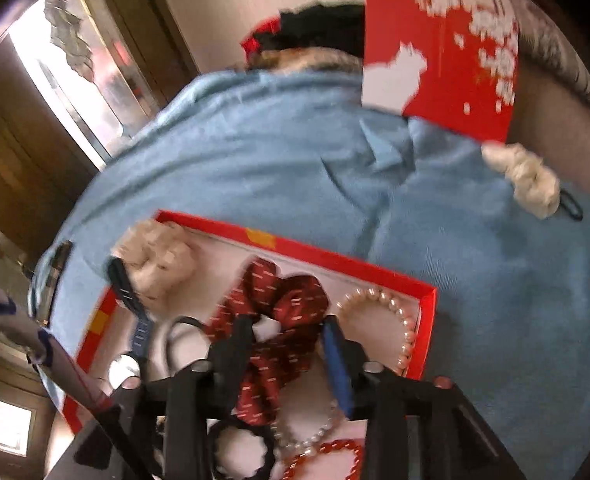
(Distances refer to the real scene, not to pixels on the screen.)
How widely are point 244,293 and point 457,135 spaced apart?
1.145ft

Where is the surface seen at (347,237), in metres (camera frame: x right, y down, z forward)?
(0.044, -0.002, 0.196)

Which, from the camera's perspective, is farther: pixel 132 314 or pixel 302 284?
pixel 132 314

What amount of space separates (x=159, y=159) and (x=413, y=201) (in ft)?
1.281

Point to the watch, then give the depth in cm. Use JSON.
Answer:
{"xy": [136, 333], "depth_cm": 16.0}

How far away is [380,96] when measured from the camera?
0.983ft

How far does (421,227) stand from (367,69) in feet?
0.867

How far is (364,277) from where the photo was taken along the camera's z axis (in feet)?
0.535

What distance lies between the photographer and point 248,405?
95 millimetres

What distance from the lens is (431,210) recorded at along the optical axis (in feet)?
0.644

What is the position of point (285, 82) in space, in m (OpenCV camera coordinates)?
(-0.015, -0.299, 0.381)

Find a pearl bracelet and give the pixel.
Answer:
(383,325)

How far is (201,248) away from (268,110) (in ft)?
0.901

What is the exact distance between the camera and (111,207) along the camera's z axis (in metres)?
0.302

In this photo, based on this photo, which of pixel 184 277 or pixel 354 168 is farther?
pixel 354 168

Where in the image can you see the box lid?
(445, 64)

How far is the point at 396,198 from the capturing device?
0.212 m

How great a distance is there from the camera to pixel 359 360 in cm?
8.0

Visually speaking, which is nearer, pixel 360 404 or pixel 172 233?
pixel 360 404

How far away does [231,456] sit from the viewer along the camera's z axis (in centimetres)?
10.6

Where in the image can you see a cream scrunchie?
(526, 179)
